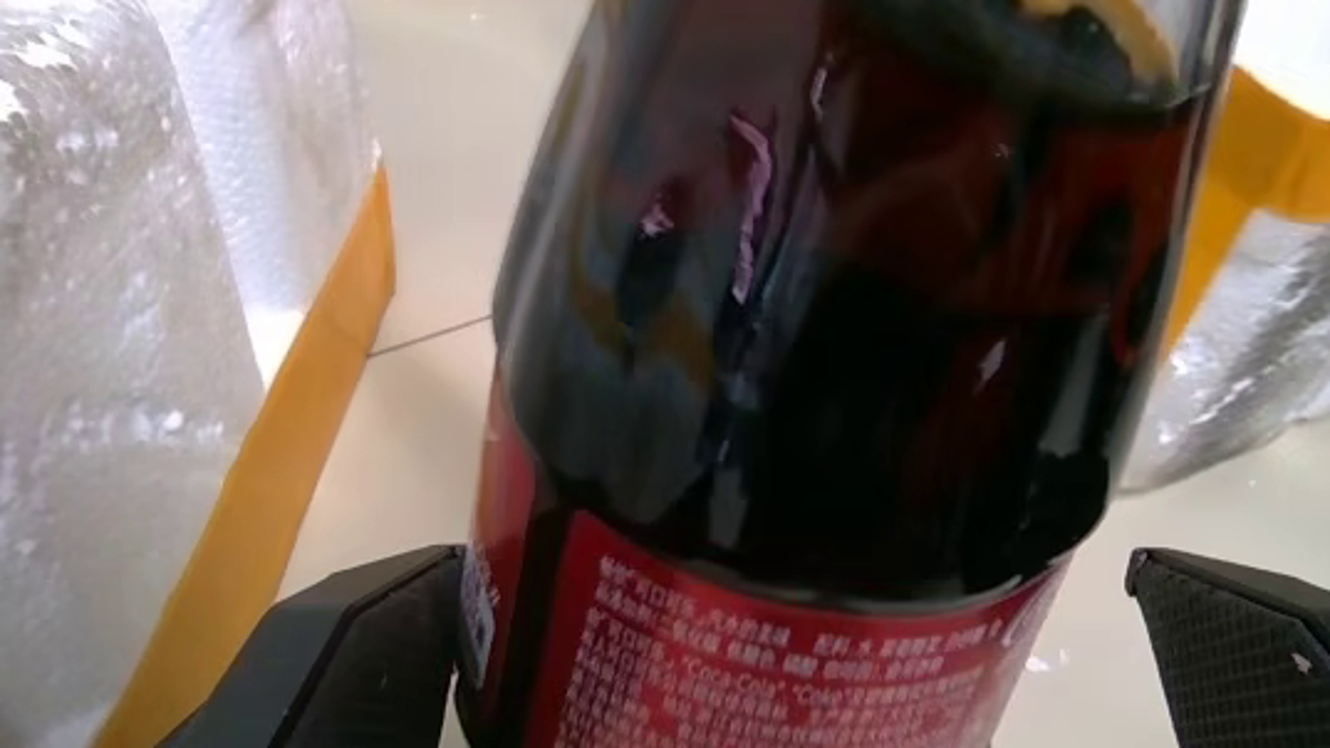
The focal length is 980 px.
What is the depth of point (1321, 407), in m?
0.263
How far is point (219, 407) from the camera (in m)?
0.152
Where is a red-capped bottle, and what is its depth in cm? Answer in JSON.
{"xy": [721, 617], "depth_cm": 6.4}
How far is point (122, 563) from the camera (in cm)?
12.8
